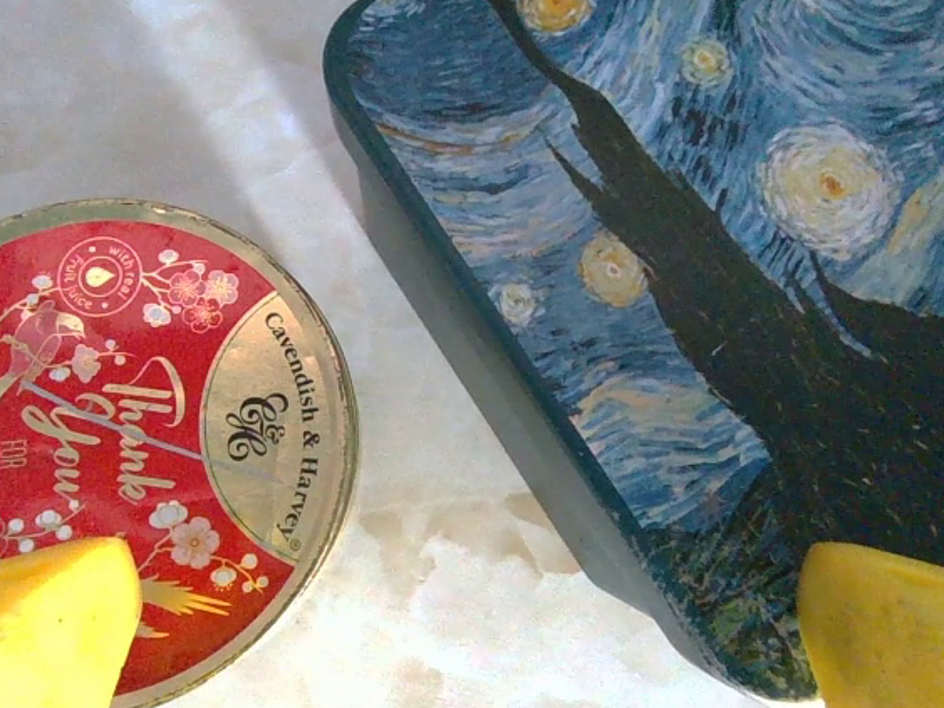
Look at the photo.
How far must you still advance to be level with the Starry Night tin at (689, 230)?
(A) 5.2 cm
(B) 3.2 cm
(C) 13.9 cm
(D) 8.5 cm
B
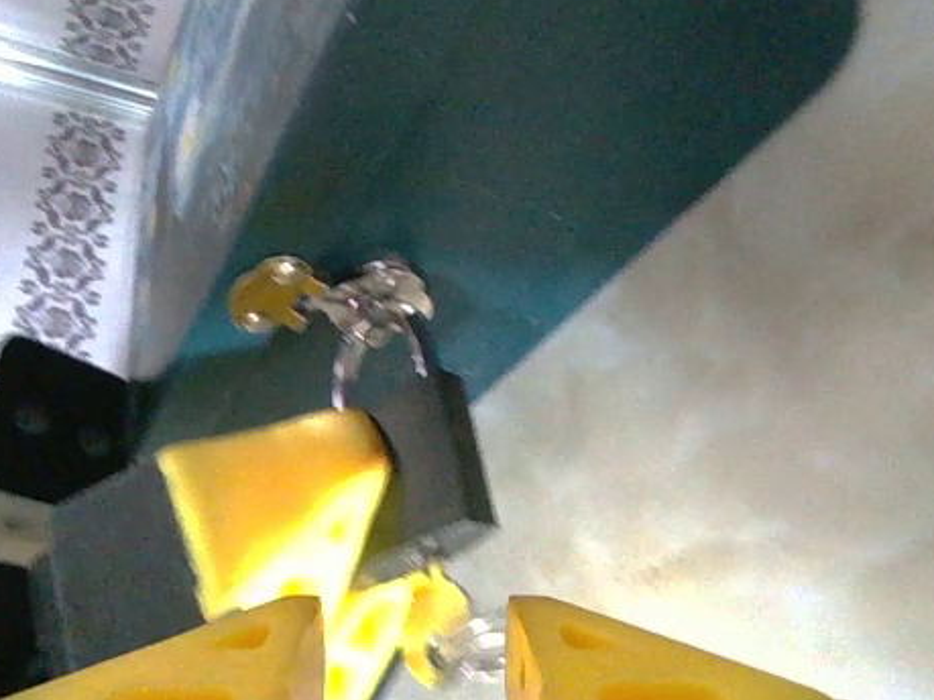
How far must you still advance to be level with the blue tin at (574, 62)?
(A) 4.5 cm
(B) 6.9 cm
A
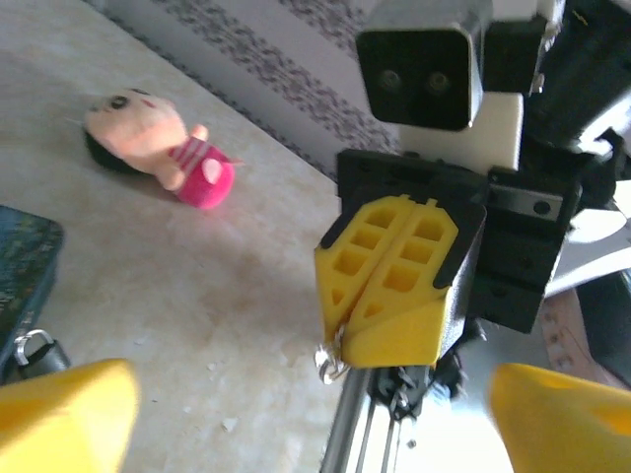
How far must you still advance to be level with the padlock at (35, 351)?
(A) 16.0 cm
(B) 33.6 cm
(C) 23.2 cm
A
